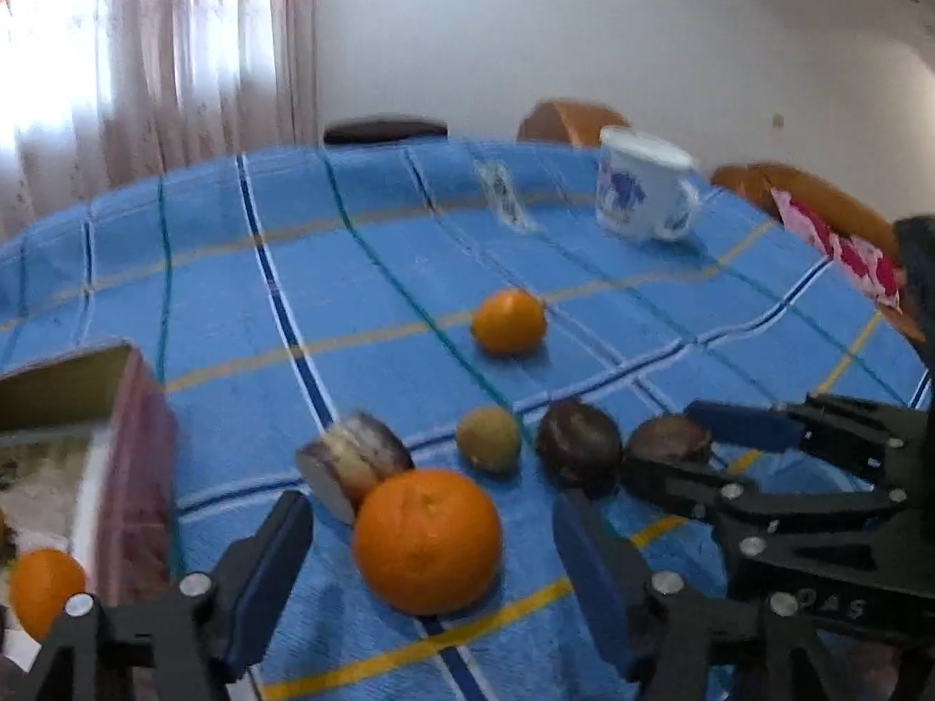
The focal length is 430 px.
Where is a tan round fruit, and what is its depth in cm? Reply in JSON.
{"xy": [486, 431], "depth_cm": 16.5}
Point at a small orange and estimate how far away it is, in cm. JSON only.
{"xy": [427, 546], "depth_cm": 11.4}
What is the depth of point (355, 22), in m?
1.725
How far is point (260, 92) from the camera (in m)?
1.524
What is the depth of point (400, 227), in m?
0.345
